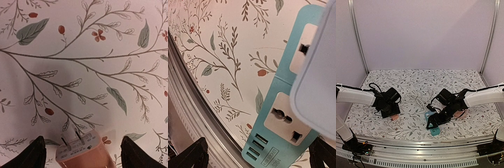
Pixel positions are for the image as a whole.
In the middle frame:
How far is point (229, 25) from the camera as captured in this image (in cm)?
13.6

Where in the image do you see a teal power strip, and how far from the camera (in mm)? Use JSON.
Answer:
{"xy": [280, 84], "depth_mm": 78}

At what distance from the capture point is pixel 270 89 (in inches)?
3.31

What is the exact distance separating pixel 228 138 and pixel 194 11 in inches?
9.60

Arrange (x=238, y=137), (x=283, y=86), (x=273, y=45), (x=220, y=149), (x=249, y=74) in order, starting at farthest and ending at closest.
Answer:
(x=220, y=149) → (x=238, y=137) → (x=249, y=74) → (x=273, y=45) → (x=283, y=86)

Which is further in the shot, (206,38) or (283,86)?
(206,38)

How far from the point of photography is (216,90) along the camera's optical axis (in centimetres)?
16.9

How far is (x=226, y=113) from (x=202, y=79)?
6.9 centimetres

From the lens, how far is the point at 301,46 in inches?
2.57

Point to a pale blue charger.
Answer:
(333,77)

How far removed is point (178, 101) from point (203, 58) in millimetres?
164

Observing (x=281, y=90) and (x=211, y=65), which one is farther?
(x=211, y=65)

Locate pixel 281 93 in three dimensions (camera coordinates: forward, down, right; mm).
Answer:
(80, 7, 20)

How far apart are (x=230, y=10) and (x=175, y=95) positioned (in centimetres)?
26.5

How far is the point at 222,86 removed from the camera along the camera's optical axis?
0.160m

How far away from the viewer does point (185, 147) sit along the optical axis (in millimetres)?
342

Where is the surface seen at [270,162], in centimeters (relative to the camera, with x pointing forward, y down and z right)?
(9.7, 7.5, 1.7)

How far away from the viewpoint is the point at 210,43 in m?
0.162

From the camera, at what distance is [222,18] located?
0.142 metres
